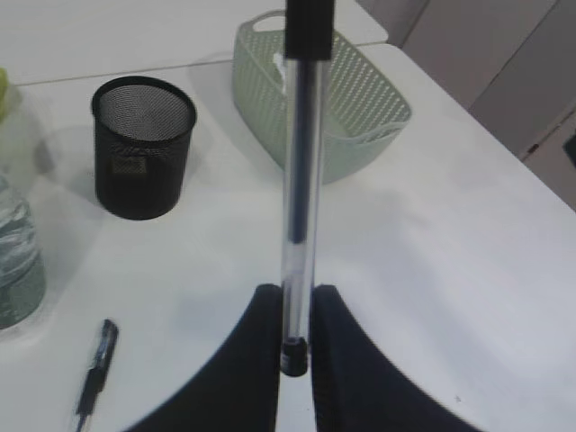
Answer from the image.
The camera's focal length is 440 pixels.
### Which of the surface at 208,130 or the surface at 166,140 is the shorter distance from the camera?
surface at 166,140

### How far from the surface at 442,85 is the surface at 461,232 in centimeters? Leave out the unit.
166.9

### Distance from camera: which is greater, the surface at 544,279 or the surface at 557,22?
surface at 557,22

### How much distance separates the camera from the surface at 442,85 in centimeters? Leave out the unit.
203.1

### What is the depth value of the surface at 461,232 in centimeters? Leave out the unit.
54.0

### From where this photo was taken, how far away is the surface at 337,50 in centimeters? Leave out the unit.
57.8

